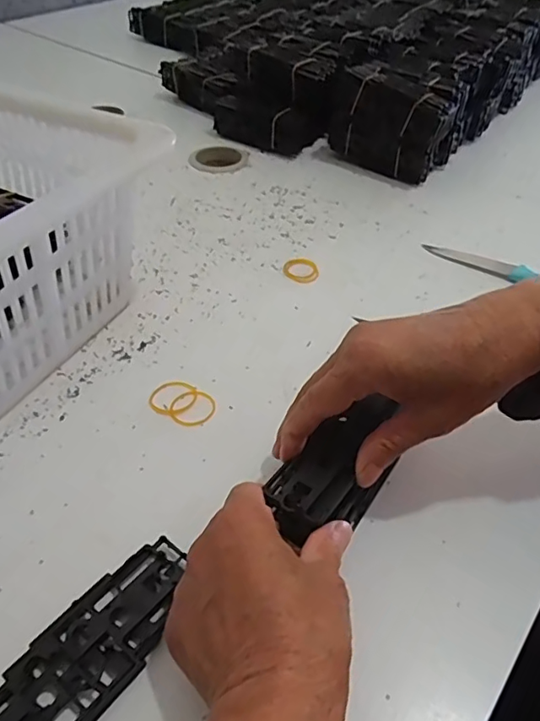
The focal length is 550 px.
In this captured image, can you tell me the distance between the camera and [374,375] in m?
0.27

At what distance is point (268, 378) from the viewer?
1.332 ft

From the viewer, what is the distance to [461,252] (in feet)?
1.74

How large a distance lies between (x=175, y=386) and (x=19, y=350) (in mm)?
105

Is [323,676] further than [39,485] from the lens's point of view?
No

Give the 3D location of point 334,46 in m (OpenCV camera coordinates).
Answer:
(0.082, -0.397, 0.700)

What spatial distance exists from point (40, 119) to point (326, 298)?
0.26m

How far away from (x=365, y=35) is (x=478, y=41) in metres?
0.15

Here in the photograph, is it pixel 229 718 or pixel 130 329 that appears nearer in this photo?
pixel 229 718

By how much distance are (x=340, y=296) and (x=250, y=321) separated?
0.09 metres

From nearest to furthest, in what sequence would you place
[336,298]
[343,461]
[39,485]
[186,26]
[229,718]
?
[229,718]
[343,461]
[39,485]
[336,298]
[186,26]

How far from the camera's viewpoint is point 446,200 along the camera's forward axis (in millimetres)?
605

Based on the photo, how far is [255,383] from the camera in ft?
1.32

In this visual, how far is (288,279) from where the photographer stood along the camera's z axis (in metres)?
0.49

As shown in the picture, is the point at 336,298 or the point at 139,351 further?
the point at 336,298

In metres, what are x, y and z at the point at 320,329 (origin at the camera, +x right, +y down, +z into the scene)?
(0.040, -0.025, 0.444)

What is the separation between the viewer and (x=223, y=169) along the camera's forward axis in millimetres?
654

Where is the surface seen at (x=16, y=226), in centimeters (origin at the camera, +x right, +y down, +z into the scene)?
(-14.0, -7.4, 30.6)

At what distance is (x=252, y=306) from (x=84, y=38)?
2.719 feet

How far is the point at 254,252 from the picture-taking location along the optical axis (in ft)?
1.72

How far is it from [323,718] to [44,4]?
139.4 centimetres

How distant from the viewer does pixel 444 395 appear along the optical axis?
272 mm

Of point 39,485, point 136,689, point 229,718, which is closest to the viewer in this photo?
point 229,718
